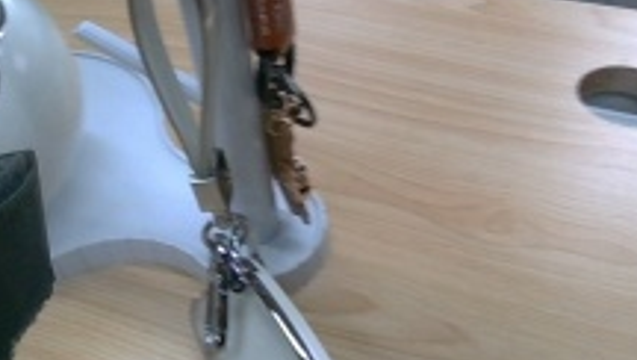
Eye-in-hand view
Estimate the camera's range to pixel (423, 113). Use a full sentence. The camera sees pixel (423, 113) at a depth of 13 in.
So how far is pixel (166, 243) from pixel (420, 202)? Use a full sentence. A string stretched from pixel (166, 243) to pixel (420, 202) would measure 4 in.
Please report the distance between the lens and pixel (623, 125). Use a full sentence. The z-distance from the camera to pixel (623, 125) is 12 in.
